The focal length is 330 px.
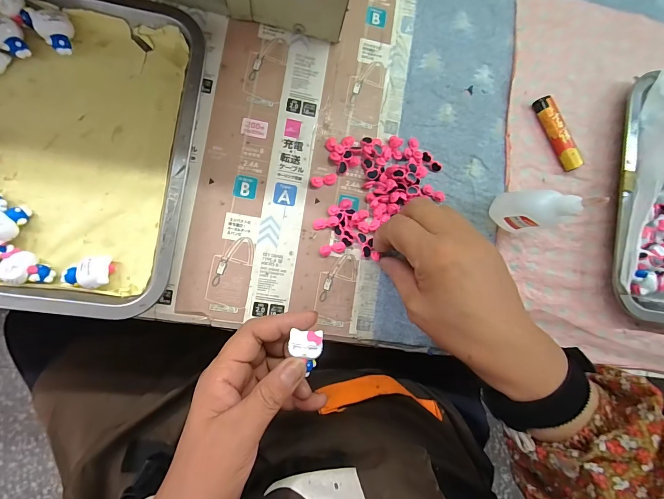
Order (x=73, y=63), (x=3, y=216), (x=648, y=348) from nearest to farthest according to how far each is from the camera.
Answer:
(x=3, y=216)
(x=73, y=63)
(x=648, y=348)

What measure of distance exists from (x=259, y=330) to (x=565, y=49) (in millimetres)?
420

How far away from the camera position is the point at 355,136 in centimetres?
31.9

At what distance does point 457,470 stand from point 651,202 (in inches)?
12.62

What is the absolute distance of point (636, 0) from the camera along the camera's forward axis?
0.371 meters

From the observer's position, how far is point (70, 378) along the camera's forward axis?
15.97 inches

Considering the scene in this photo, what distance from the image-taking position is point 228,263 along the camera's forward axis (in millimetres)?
294

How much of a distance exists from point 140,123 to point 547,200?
1.166ft

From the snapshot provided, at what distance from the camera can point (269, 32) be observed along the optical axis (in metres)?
0.313

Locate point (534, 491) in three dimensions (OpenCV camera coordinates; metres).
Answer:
(0.144, 0.172, 0.236)

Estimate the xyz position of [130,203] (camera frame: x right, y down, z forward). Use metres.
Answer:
(-0.172, -0.039, 0.282)

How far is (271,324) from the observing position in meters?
0.252

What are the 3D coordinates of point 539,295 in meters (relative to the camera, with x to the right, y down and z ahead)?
(0.212, 0.047, 0.338)

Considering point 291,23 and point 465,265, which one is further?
point 291,23

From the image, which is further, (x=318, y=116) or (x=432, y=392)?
(x=432, y=392)

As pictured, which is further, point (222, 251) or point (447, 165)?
point (447, 165)

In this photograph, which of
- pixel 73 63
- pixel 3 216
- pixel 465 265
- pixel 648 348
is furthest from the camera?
pixel 648 348

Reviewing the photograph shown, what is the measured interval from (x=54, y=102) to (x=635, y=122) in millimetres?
554

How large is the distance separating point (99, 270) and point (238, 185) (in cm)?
12.9

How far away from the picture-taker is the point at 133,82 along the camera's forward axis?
0.290 meters

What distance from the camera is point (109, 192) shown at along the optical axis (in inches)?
11.04

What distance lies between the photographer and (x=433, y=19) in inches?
13.24

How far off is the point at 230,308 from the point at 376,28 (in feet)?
0.993
